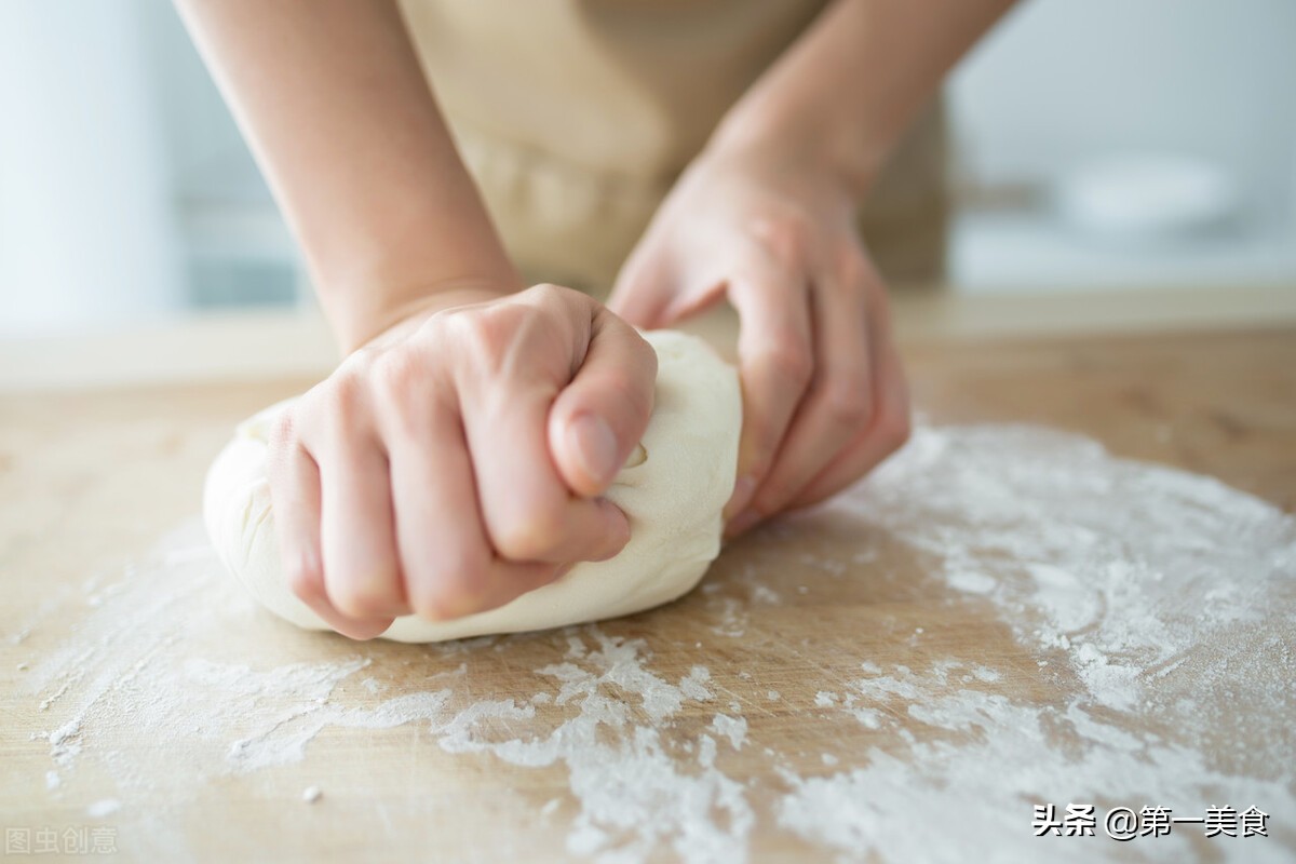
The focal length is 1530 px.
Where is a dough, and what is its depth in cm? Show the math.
Location: (588, 591)
Edges: (221, 559), (731, 482)
Size in pixels = √((731 − 221)² + (559 − 482)²) = 516 px
Actual size ≈ 19.5 cm
Depth = focal length × actual size ÷ size in pixels = 1530 × 19.5 ÷ 516 = 57.8 cm
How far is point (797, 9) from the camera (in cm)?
84.4
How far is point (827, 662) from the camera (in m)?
0.560
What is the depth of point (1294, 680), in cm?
53.9
